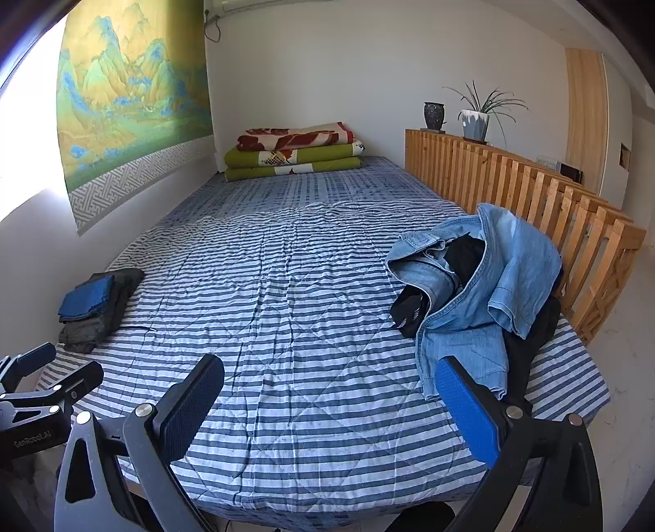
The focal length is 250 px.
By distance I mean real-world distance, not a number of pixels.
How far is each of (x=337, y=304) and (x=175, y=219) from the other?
0.940m

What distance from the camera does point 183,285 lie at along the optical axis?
1.900 feet

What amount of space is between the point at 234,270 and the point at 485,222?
22.44 inches

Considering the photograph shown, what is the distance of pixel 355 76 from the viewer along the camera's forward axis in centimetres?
142.0

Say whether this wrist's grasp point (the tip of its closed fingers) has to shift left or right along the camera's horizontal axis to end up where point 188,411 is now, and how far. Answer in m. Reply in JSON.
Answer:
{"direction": "left", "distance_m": 0.055}

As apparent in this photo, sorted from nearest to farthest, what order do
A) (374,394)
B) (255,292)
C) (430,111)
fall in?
(374,394) < (255,292) < (430,111)

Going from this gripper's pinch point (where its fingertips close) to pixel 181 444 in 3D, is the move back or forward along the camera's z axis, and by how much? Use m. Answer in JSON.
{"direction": "back", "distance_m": 0.061}

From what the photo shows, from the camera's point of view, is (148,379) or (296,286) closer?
(148,379)

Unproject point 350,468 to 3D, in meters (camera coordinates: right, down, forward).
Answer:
(0.029, 0.227, 0.250)

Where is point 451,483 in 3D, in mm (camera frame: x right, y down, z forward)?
(150, 241, 205)

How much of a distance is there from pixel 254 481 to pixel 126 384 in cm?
31.8

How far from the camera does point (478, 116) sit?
0.750 metres

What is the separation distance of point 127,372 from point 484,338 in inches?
25.71

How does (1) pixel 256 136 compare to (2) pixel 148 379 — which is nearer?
(2) pixel 148 379

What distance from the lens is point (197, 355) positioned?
406 mm

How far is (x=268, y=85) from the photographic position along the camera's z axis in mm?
1406

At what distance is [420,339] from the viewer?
1.293ft

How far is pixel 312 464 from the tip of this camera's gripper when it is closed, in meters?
0.230

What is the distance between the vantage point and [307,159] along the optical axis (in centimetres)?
137.9

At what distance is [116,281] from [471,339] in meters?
0.818

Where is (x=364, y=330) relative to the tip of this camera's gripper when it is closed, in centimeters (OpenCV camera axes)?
(6.3, 4.5, 30.4)

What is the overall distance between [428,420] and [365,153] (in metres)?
1.952

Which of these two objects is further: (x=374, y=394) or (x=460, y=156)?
(x=460, y=156)

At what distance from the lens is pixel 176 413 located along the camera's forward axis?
0.070 m

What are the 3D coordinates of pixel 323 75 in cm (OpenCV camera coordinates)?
(-2.7, -153.7, 140.4)

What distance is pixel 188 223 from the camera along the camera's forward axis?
3.006 ft

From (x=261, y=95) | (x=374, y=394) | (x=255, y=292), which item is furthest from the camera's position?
(x=261, y=95)
